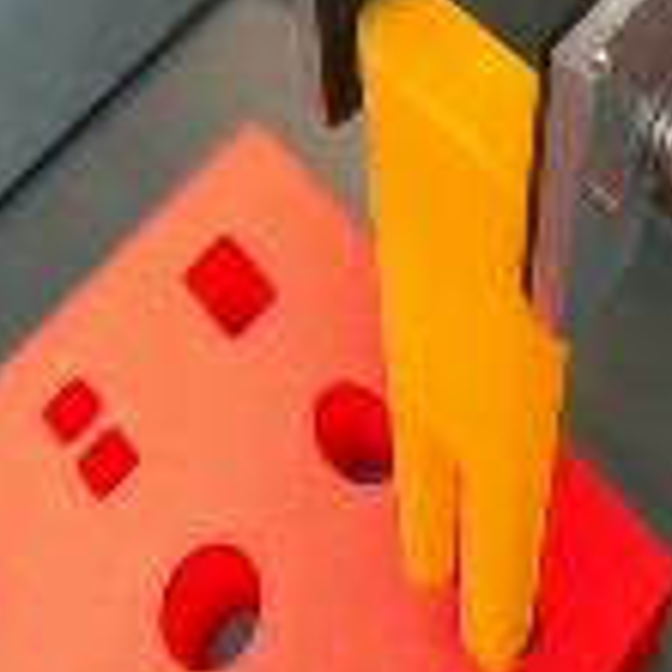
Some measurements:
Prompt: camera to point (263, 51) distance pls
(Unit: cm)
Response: approximately 50.1 centimetres

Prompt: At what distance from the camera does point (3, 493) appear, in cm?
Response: approximately 36.1 centimetres

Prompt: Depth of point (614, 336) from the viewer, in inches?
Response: approximately 15.8 inches

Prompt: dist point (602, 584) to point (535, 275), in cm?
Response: approximately 20.1 centimetres

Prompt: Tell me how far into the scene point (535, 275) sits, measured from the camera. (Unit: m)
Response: approximately 0.129 metres

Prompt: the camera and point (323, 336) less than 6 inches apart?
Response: no

